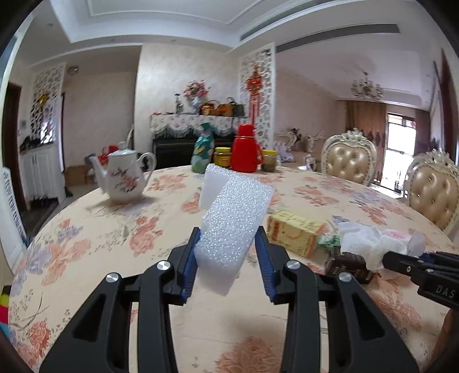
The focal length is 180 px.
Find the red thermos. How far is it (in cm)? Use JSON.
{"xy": [245, 149], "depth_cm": 85.2}
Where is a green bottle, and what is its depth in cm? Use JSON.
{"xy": [202, 149], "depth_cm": 79.6}
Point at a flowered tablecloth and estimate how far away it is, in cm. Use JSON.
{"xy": [115, 229], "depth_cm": 31.5}
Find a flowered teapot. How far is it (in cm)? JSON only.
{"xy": [123, 174], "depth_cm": 41.6}
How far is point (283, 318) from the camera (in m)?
0.159
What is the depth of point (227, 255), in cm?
9.6
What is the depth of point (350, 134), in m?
1.199
